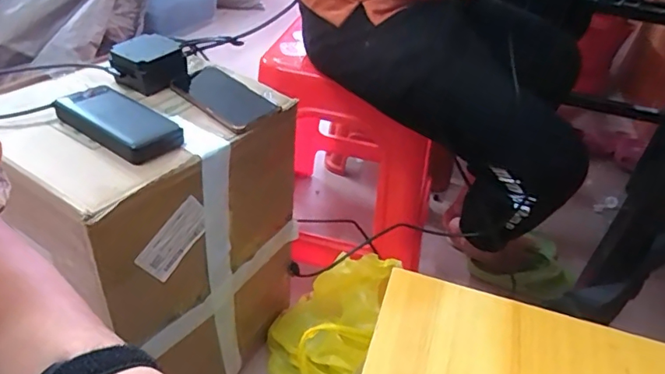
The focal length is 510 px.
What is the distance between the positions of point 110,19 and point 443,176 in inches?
40.68

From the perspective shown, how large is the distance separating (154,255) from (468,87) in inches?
17.94

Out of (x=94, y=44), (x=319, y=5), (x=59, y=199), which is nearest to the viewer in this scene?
(x=59, y=199)

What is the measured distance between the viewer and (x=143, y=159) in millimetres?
564

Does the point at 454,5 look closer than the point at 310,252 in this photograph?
Yes

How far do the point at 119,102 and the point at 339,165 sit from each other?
29.80 inches

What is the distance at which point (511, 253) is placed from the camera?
1.158 meters

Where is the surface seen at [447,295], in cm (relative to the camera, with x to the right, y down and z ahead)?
(9.6, 9.1, 42.9)

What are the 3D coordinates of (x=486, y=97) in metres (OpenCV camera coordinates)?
(0.207, -0.120, 0.690)

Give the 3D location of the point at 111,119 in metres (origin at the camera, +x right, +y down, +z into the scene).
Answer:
(-0.257, -0.078, 0.597)

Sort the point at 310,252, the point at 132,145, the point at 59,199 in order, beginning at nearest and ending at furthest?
1. the point at 59,199
2. the point at 132,145
3. the point at 310,252

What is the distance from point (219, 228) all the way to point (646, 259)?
1.621 ft

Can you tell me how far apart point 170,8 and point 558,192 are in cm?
166.2

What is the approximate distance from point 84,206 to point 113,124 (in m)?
0.132

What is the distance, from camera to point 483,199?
0.801 m

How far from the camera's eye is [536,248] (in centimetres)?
112.5

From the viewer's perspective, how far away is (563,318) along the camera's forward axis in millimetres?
416

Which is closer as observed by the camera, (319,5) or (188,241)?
(188,241)

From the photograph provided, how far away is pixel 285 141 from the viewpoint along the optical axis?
724 mm

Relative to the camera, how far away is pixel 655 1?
3.433ft

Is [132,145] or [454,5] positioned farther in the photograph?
[454,5]

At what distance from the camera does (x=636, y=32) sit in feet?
5.065

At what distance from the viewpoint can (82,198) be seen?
0.501 meters
